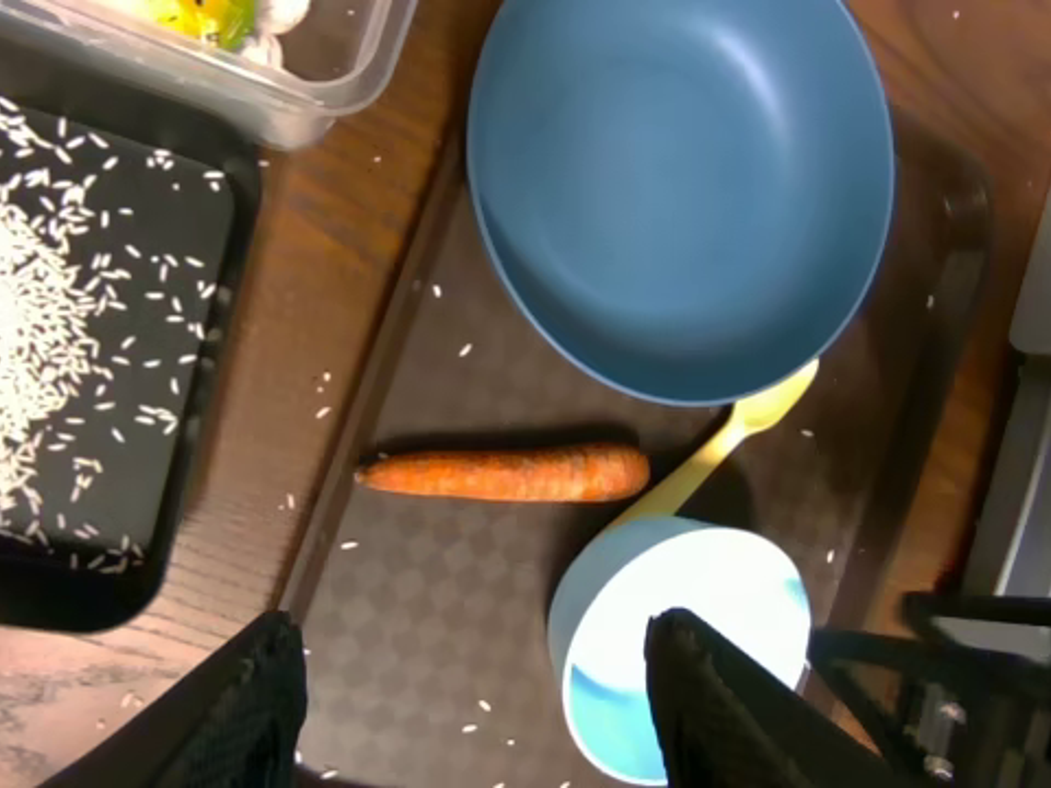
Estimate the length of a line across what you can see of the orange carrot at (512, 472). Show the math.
Actual span ≈ 13.0 cm
Edges: (357, 472), (647, 472)
Apparent span = 647 - 357 = 290 px
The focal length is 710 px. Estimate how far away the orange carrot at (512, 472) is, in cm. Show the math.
Distance from the camera = focal length × actual span / apparent span = 710 × 13.0 / 290 = 31.8 cm
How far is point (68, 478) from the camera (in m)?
0.272
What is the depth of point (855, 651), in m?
0.268
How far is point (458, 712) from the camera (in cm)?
32.7
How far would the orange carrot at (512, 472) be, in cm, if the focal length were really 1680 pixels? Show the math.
Distance from the camera = focal length × actual span / apparent span = 1680 × 13.0 / 290 = 75.3 cm
